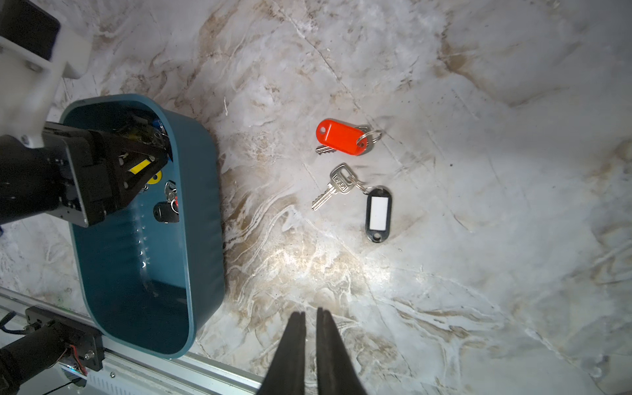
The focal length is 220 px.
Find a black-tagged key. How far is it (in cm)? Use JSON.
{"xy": [380, 199], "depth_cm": 20.2}
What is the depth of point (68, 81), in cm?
30.5
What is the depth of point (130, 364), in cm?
36.2
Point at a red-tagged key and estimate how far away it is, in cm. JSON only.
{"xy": [336, 135], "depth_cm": 20.4}
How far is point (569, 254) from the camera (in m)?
0.17
